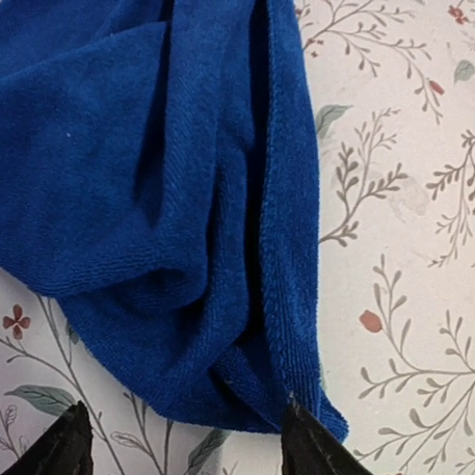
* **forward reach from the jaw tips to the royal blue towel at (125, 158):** 7 cm
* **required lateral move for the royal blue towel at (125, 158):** left
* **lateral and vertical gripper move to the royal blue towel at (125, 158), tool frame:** left: 2 cm and up: 6 cm
